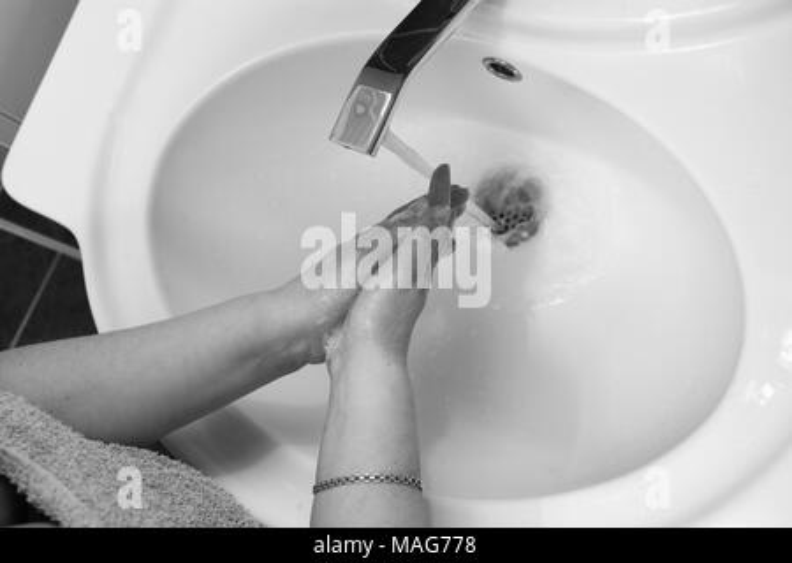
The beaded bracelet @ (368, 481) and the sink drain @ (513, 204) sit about 0.317 m from each other.
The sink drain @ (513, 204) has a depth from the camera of 0.989 m.
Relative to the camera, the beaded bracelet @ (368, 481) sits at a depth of 0.754 m.
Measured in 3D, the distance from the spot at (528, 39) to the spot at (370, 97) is 0.167 m.
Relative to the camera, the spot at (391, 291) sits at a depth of 0.837 m.
